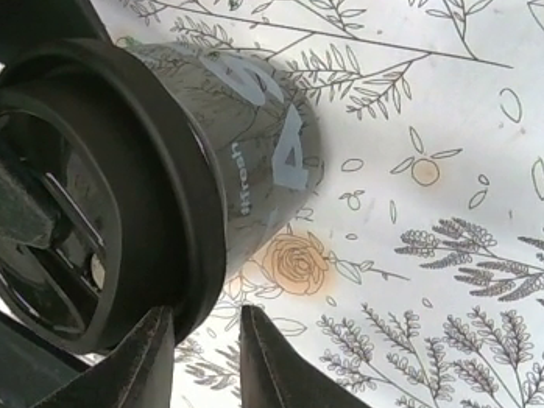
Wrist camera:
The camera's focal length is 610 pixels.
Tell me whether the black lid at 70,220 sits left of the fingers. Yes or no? Yes.
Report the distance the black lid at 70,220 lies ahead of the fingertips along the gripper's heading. 2.1 cm.
